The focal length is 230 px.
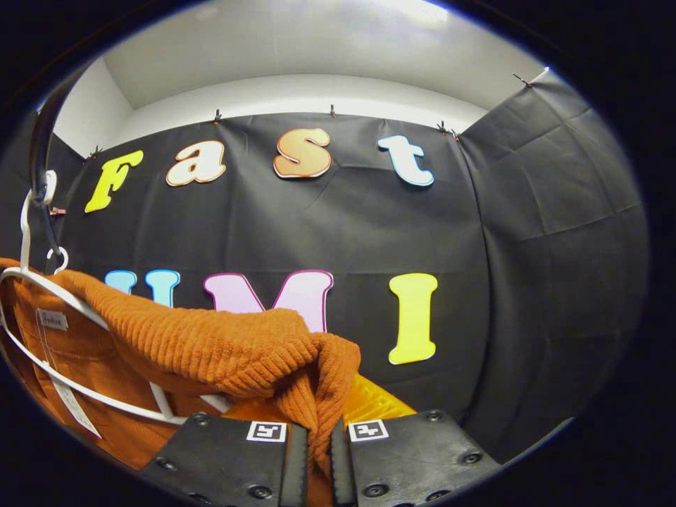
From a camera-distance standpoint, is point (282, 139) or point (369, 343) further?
point (282, 139)

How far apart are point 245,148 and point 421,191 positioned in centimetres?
63.1

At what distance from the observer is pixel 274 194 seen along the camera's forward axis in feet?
2.032

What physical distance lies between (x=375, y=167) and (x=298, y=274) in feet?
1.545

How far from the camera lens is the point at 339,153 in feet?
2.292

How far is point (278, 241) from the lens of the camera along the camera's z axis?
0.583 meters

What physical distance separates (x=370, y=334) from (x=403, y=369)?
167 millimetres

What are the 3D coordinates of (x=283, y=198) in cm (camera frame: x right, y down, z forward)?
(-15.5, -18.0, 62.0)

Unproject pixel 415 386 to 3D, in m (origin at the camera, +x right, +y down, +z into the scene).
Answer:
(0.244, 0.444, 0.531)

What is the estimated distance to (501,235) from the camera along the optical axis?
26.64 inches

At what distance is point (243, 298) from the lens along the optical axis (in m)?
0.530

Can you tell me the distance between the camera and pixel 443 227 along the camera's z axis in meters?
0.686

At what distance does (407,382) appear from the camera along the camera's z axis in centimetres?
53.1

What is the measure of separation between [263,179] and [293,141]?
0.208m

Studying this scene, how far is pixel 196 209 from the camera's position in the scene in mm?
567

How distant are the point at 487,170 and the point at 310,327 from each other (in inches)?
37.95

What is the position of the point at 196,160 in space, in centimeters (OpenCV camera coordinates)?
(-48.4, -37.7, 60.9)

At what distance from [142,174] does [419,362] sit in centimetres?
119.0

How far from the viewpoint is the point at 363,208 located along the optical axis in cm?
65.1

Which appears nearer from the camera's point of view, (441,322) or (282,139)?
(441,322)

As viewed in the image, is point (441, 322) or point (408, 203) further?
point (408, 203)
